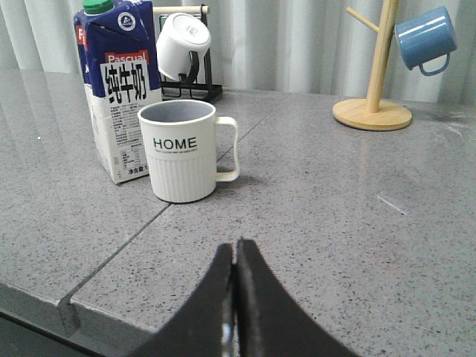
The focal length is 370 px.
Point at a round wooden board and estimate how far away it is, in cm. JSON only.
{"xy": [392, 117], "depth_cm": 59.7}
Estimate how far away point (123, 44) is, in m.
0.390
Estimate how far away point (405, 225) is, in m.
0.361
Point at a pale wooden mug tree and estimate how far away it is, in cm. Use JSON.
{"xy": [369, 113], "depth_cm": 61.5}
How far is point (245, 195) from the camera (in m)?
0.419
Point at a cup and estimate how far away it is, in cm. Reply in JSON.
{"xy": [179, 128], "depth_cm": 36.1}
